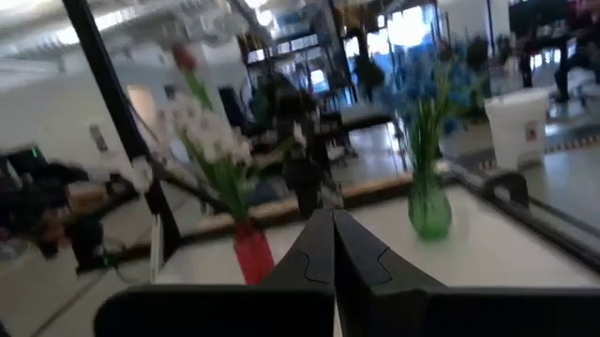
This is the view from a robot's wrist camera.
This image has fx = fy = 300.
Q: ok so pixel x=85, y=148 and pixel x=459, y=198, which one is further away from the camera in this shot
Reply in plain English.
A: Pixel x=85, y=148 is farther.
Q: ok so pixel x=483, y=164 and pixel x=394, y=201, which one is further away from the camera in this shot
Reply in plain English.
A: Pixel x=483, y=164 is farther.
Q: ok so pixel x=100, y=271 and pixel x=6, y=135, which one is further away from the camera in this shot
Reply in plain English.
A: Pixel x=6, y=135 is farther.
